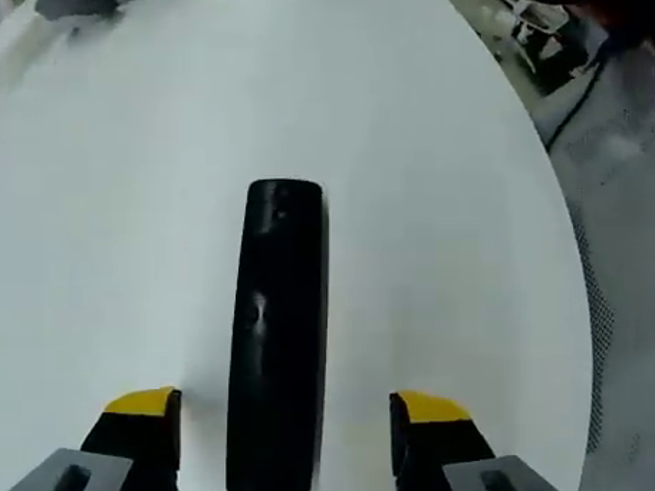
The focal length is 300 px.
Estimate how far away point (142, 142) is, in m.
0.175
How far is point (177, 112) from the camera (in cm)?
18.3
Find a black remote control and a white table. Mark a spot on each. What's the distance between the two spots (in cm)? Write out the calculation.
Black remote control: pixel (276, 339), depth ≈ 12.2 cm
White table: pixel (73, 246), depth ≈ 14.9 cm
Gap in the image plane ≈ 13.0 cm
Depth gap = 14.9 − 12.2 = 2.7 cm
Straight-line distance = √(gap in the image plane² + depth gap²) = √(13.0² + 2.7²) = 13.3 cm
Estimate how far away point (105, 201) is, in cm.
16.0
